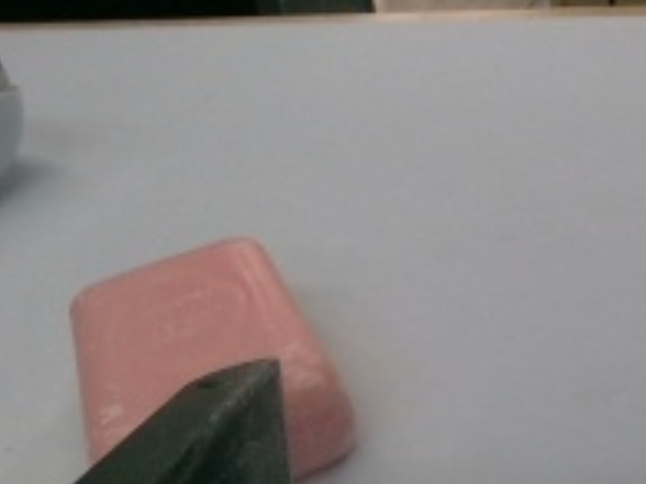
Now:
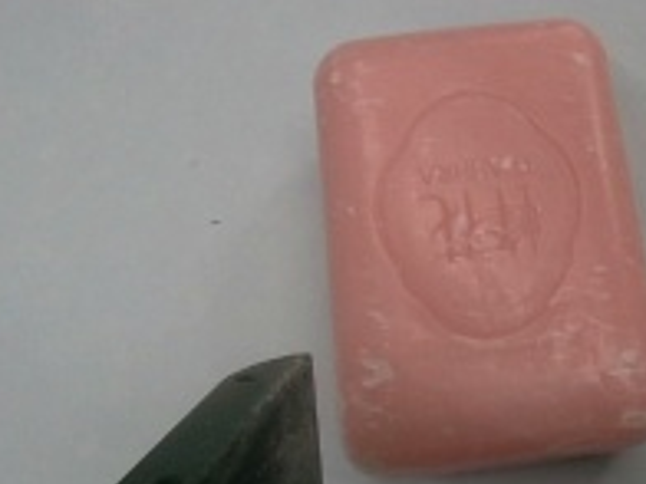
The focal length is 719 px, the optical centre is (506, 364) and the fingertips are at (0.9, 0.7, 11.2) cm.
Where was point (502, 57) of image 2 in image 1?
[194, 258]
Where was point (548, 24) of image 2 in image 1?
[223, 241]
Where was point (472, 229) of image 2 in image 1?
[179, 333]
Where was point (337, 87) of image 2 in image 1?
[84, 301]
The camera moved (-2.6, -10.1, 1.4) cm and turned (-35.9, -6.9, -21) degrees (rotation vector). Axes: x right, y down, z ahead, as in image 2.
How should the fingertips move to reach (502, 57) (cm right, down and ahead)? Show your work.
Same point in image 1: (194, 258)
Lens distortion: small
Corrected for the turn = (194, 258) rotated by (35.9, 6.9, 21) degrees = (366, -458)
Disparity in y = -458 − 57 = -515 px
Pixels from centre = -458 − 364 = -822 px
Depth = (focal length × move down − pixels from centre × move ahead) ÷ disparity = (719 × (-10.1) − (-822) × 1.4) ÷ (-515) = (-7261.9 − (-1150.8)) ÷ (-515) = -6111.1 ÷ (-515) = 11.9 cm
Right of the camera = (x − centre x) × depth ÷ focal length = (502 − 506) × 11.9 ÷ 719 = -0.1 cm
Down from the camera = (y − centre y) × depth ÷ focal length = (57 − 364) × 11.9 ÷ 719 = -5.1 cm
Offset = (right, down, depth) − fingertips = (-0.1, -5.1, 11.9) − (0.9, 0.7, 11.2) = (-1.0, -5.8, 0.7) cm
Between the fingers? no
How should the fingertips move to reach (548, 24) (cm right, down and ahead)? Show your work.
Same point in image 1: (223, 241)
Lens distortion: small
Corrected for the turn = (223, 241) rotated by (35.9, 6.9, 21) degrees = (409, -478)
Disparity in y = -478 − 24 = -502 px
Pixels from centre = -478 − 364 = -842 px
Depth = (focal length × move down − pixels from centre × move ahead) ÷ disparity = (719 × (-10.1) − (-842) × 1.4) ÷ (-502) = (-7261.9 − (-1178.8)) ÷ (-502) = -6083.1 ÷ (-502) = 12.1 cm
Right of the camera = (x − centre x) × depth ÷ focal length = (548 − 506) × 12.1 ÷ 719 = 0.7 cm
Down from the camera = (y − centre y) × depth ÷ focal length = (24 − 364) × 12.1 ÷ 719 = -5.7 cm
Offset = (right, down, depth) − fingertips = (0.7, -5.7, 12.1) − (0.9, 0.7, 11.2) = (-0.2, -6.4, 0.9) cm
Between the fingers? no
